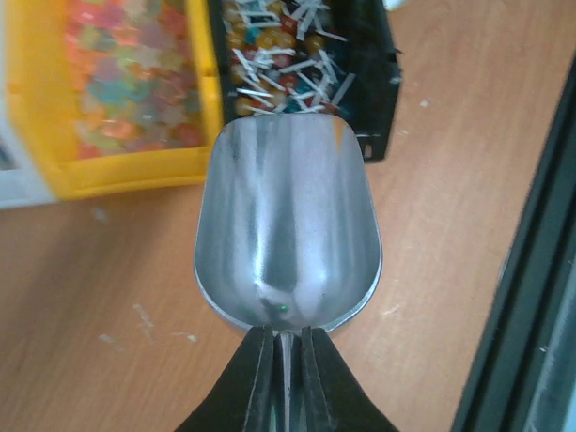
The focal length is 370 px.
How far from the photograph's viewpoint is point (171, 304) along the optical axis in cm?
27.9

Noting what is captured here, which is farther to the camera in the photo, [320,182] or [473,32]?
[473,32]

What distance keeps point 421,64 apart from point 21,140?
1.041 ft

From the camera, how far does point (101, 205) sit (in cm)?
28.5

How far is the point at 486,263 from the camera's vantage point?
311 mm

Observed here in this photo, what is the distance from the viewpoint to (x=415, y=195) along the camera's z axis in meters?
0.31

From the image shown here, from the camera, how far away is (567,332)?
310mm

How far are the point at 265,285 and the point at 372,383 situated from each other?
0.21m

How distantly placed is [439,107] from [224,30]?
0.660ft

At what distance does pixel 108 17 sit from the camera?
0.955 feet

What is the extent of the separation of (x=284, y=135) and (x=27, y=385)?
0.884 feet

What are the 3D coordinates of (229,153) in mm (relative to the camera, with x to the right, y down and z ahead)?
(-22, -24, 140)

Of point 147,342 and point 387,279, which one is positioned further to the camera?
point 387,279

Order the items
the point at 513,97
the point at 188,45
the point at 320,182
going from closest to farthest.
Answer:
1. the point at 320,182
2. the point at 188,45
3. the point at 513,97

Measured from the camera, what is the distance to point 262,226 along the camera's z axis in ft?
0.41

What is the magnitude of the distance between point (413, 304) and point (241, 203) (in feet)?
0.72

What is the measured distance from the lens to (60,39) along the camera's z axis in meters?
0.28

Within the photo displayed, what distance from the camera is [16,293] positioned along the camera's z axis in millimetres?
269

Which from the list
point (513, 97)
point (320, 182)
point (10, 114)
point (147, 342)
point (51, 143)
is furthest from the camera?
point (513, 97)

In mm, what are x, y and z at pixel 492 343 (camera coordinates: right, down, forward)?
(169, 105, 301)

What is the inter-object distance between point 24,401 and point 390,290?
11.18 inches

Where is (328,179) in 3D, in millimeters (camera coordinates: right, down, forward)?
(14, -13, 131)

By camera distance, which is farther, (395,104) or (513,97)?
(513,97)
